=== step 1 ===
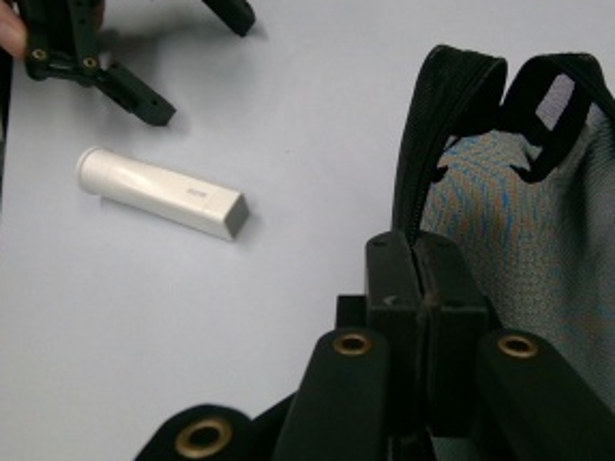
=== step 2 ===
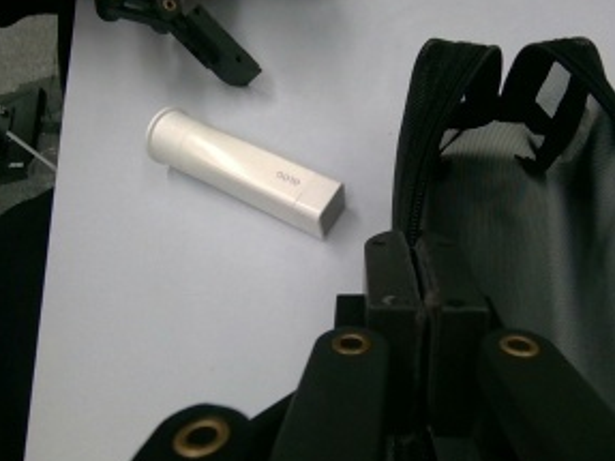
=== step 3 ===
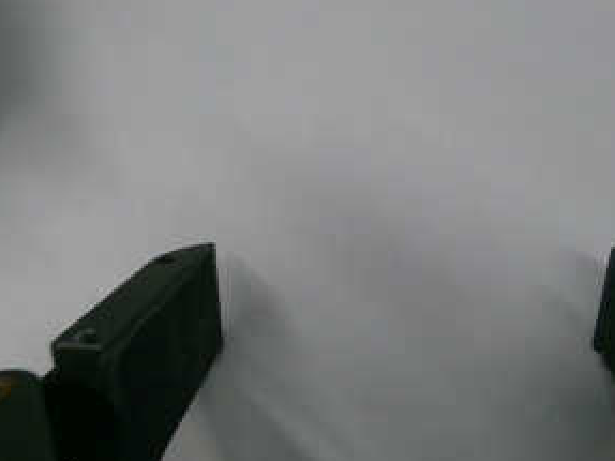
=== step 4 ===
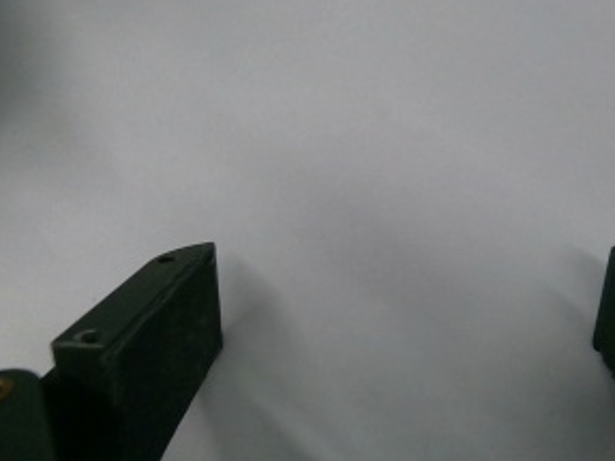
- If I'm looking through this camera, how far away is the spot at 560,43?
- 13.7 centimeters
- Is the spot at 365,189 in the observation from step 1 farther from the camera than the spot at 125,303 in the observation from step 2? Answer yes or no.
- Yes
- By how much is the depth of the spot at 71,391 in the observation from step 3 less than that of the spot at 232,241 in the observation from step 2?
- 14.2 centimeters
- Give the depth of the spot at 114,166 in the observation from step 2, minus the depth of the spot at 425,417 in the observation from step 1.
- 15.8 centimeters
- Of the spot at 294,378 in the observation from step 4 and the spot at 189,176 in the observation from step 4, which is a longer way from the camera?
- The spot at 189,176 in the observation from step 4
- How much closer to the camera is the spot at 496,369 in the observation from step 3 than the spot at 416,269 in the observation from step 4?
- 2.5 centimeters
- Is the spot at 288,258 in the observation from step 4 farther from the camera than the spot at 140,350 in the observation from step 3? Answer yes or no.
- Yes
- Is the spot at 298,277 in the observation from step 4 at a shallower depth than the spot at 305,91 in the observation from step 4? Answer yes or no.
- Yes
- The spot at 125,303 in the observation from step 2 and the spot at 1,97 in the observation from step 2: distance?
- 143.0 centimeters
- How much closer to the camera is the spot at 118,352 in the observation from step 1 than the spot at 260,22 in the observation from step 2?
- 6.0 centimeters
